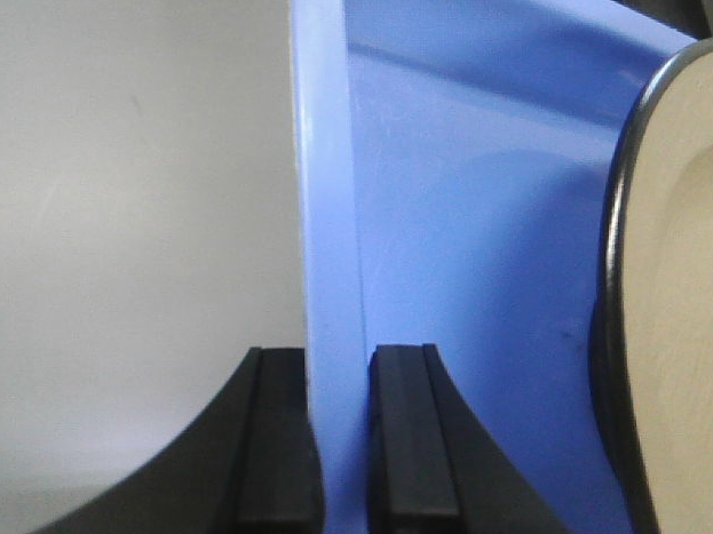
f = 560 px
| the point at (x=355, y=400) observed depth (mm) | 106 |
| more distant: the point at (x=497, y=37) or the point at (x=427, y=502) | point at (x=497, y=37) |
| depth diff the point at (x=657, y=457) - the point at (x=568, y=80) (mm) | -61 |
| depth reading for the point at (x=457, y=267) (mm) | 189 |
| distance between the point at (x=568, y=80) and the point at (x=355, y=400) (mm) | 159 |
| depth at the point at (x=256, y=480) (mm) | 83 |
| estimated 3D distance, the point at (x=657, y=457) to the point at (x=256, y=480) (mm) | 112 |
